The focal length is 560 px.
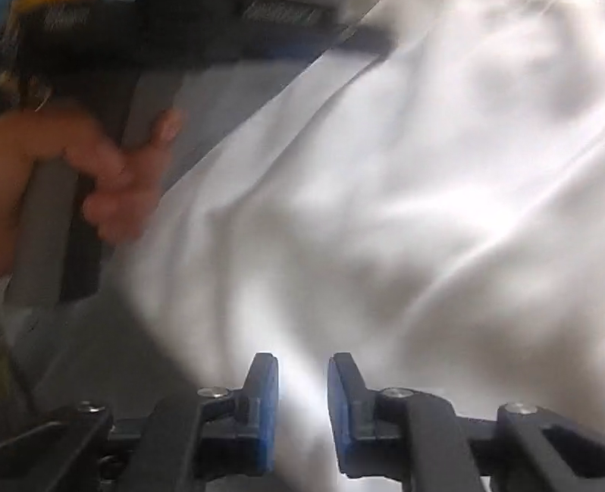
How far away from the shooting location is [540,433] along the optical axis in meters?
0.08

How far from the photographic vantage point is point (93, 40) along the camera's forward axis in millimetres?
224

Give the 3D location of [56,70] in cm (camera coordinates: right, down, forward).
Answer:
(-11.2, -8.0, 23.2)

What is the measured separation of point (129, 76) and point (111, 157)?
0.04m

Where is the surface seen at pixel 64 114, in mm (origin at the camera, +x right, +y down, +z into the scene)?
(-107, -59, 235)

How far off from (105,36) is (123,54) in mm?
14

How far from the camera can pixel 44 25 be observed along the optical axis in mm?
212

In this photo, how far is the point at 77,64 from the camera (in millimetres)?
233

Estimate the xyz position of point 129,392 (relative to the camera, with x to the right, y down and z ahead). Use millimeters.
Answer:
(-86, 73, 265)

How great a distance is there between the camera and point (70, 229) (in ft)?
0.81

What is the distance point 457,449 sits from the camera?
78 mm

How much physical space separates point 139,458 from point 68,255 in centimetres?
19.8

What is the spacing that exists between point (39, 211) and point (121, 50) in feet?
0.27

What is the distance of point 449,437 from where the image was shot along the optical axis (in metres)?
0.08

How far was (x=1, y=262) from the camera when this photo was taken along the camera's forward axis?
0.25m

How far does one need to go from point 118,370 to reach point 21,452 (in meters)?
0.21

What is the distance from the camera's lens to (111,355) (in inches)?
11.48
